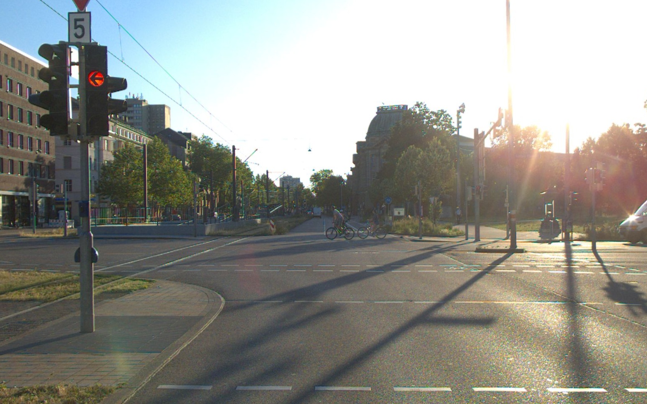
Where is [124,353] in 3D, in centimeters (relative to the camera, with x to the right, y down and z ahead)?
(-214, 156, 735)

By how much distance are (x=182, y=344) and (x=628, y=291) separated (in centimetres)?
974

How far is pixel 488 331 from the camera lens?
874cm

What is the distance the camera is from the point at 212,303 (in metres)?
11.5

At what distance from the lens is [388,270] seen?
1819 centimetres

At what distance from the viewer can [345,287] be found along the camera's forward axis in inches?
546

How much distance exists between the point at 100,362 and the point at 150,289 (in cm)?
689

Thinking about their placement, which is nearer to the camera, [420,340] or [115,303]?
[420,340]

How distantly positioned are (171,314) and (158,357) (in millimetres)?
3164

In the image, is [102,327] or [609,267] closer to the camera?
[102,327]

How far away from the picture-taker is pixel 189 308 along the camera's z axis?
1087 centimetres

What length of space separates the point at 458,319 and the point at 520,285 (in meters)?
4.98

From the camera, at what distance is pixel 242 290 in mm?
13308

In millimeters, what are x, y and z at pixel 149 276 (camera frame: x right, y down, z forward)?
(-4349, 1766, 17071)

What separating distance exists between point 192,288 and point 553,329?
24.0ft

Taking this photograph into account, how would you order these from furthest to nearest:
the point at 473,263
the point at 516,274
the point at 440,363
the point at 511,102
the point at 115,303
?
the point at 511,102 → the point at 473,263 → the point at 516,274 → the point at 115,303 → the point at 440,363

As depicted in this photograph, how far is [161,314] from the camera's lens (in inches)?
404

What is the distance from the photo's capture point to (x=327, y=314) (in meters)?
10.3

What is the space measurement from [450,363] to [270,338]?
246 cm

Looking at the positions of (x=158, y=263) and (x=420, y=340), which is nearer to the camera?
(x=420, y=340)

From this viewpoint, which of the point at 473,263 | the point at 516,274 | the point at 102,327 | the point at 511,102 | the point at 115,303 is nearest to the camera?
the point at 102,327

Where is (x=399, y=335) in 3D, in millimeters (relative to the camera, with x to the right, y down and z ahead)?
(968, 1633, 8636)

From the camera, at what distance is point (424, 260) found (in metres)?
21.6
